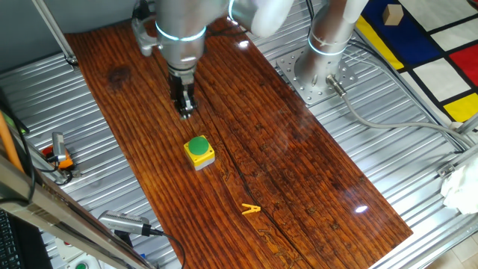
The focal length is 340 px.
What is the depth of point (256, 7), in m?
0.63
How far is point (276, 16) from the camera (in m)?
0.64
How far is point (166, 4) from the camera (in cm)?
61.0
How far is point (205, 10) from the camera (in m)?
0.65
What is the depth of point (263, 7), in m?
0.62
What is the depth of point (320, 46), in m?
1.06
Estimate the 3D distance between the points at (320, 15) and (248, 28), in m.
0.42
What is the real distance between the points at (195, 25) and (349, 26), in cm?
52.1
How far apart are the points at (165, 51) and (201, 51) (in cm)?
7.5
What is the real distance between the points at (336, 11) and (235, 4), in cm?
40.6
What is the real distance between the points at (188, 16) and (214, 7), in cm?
5.7
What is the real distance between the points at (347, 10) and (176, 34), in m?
0.50
